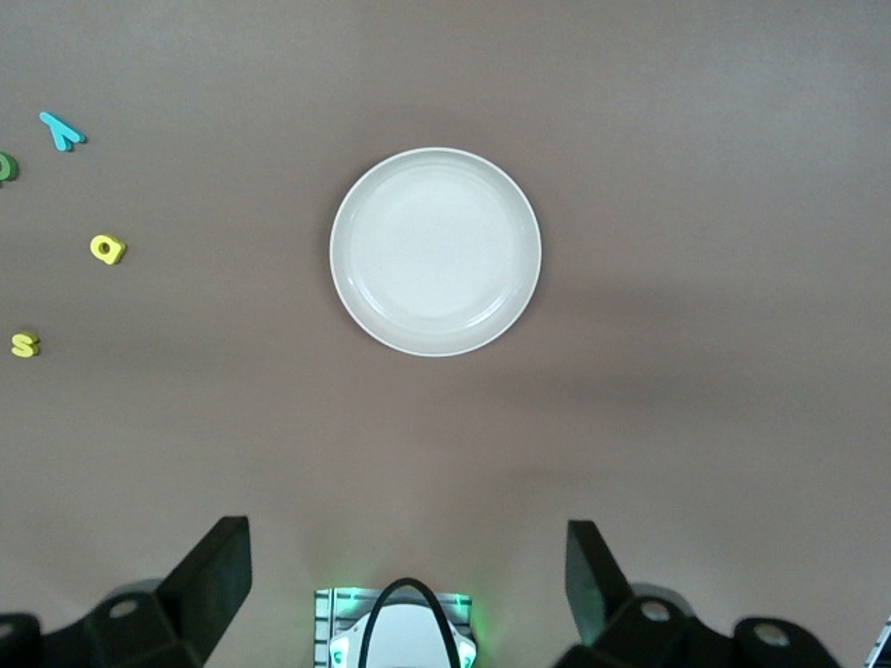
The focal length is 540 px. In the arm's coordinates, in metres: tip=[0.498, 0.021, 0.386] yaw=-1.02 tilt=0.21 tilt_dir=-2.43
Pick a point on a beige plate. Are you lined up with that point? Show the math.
Beige plate: at (437, 253)
Spot straight below the gripper: (420, 273)
Offset right in the image ~ 0.017 m
Offset up in the image ~ 0.019 m
Image right, in the arm's axes = (cos(yaw), sin(yaw)) = (cos(-1.02), sin(-1.02)) = (0.523, -0.852)
Image up, in the arm's axes = (-sin(yaw), cos(yaw)) = (0.852, 0.523)
Move = offset right * image right + offset up * image up = 0.017 * (0.523, -0.852) + 0.019 * (0.852, 0.523) = (0.025, -0.005) m
New position = tip + move = (0.498, 0.021) + (0.025, -0.005) = (0.523, 0.016) m
Distance to move = sqrt(0.025**2 + (-0.005)**2) = 0.025 m
Lined up (within 0.02 m)? 0.025 >= 0.02, so no
